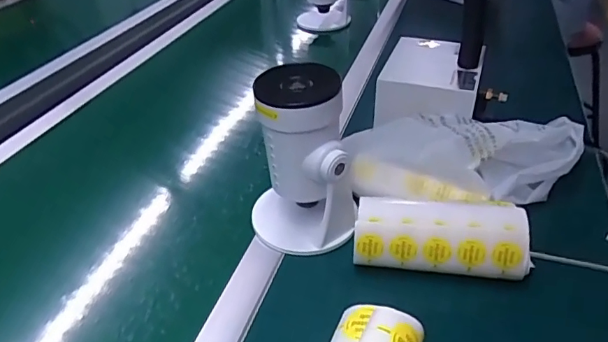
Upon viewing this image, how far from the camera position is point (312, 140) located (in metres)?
0.472

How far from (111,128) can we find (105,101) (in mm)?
76

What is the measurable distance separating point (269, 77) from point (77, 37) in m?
1.478

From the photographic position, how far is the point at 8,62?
1.277 m

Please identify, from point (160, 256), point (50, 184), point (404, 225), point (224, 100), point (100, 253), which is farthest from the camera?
point (224, 100)

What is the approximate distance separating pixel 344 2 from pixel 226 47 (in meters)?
0.798

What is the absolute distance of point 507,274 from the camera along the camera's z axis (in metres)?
0.472

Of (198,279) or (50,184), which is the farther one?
(50,184)

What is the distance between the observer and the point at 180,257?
52.9 centimetres

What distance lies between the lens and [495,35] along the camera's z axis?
48.50 inches

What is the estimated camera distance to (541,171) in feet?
1.782

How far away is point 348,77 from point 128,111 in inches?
21.94

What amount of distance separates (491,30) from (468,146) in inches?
31.32

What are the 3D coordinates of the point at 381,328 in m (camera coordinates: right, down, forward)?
(0.040, 0.080, 0.252)

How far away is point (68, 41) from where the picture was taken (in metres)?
1.651

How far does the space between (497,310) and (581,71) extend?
1.270 m

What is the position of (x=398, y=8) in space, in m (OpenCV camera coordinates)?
(0.236, -0.407, 1.212)

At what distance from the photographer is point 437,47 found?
0.684 metres

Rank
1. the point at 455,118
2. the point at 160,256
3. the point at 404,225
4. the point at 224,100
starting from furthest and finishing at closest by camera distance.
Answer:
the point at 224,100, the point at 455,118, the point at 160,256, the point at 404,225

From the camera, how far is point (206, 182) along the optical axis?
639mm

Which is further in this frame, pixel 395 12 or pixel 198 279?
pixel 395 12

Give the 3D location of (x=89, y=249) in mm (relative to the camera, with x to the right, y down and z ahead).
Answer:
(-515, 188, 1178)

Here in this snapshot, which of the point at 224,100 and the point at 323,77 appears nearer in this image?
the point at 323,77
